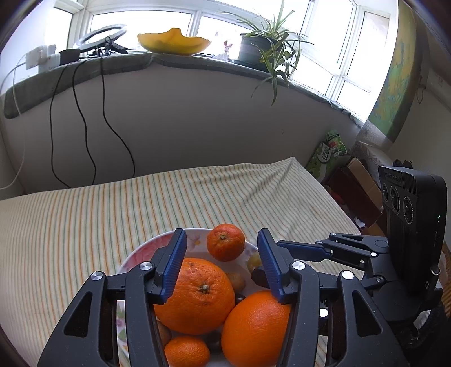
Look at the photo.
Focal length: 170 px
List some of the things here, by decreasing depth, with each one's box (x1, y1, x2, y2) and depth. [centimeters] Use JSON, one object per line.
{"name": "small white figurine", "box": [213, 40, 233, 62], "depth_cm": 82.5}
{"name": "cardboard box", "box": [328, 168, 381, 227], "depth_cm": 67.3}
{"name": "cardboard box", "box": [347, 158, 383, 208], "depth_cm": 59.2}
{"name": "black plant pot", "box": [235, 33, 283, 73], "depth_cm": 39.5}
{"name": "white floral plate", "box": [117, 228, 264, 367], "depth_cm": 18.8}
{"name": "orange fruit", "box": [206, 224, 245, 262], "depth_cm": 16.2}
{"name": "brown round nut", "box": [226, 272, 246, 294], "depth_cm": 16.2}
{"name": "orange fruit", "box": [154, 258, 235, 335], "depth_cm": 11.1}

